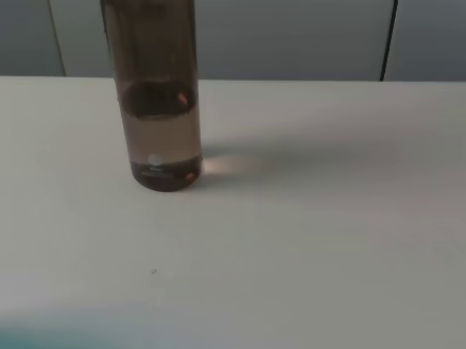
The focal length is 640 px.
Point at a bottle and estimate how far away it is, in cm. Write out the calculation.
Location: (151, 32)
Edges: (118, 96), (196, 92)
Apparent span = sqrt((196 - 118)^2 + (96 - 92)^2) = 78 px
Physical span: about 5.9 cm
Distance = focal length * physical span / apparent span = 640 * 5.9 / 78 = 48.4 cm
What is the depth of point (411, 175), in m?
0.550
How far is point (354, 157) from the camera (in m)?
0.565
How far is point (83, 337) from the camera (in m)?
0.431
